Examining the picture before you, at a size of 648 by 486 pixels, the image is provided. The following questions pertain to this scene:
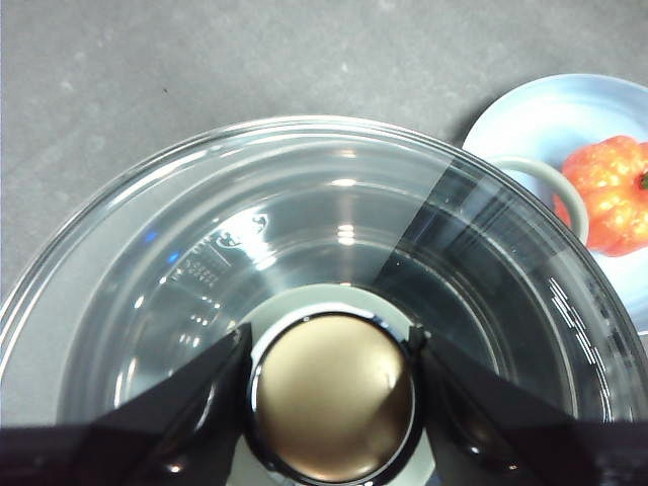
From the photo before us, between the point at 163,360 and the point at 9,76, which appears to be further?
the point at 9,76

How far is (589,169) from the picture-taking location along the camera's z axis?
302 mm

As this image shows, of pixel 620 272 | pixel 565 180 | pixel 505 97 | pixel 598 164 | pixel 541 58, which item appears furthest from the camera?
pixel 541 58

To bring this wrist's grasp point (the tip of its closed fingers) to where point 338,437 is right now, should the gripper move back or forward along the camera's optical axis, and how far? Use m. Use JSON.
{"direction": "back", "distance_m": 0.030}

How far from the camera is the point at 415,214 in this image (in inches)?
7.38

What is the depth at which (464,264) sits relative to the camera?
0.19 m

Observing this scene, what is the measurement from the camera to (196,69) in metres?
0.41

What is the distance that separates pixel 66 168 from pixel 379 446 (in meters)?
0.39

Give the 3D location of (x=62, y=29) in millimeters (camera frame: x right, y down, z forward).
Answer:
(-255, -202, 436)

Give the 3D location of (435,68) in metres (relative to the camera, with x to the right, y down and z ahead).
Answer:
(0.091, -0.154, 0.404)

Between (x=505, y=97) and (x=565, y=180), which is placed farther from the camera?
(x=505, y=97)

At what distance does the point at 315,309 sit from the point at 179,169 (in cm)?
8.8

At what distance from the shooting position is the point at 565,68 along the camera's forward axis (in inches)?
15.67

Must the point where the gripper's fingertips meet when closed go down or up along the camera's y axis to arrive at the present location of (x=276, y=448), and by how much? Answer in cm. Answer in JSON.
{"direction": "down", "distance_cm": 1.8}

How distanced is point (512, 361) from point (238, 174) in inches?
5.18

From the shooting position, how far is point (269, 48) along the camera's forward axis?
1.370 ft

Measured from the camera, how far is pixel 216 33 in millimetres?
425

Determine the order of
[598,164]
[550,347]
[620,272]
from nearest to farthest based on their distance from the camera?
[550,347] < [598,164] < [620,272]

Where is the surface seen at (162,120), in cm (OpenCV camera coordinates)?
(-14.7, -10.6, 40.0)

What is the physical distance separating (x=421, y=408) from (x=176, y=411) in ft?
0.20

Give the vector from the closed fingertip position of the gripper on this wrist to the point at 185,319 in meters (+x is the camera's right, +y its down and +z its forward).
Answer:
(-0.058, 0.003, 0.051)

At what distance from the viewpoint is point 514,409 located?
0.08 metres

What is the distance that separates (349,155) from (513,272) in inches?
3.11

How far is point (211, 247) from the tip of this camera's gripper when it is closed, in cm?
7.3

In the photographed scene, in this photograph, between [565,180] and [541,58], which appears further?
[541,58]

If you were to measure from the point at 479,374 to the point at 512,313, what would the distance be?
0.314 feet

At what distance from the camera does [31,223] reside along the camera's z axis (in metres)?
0.38
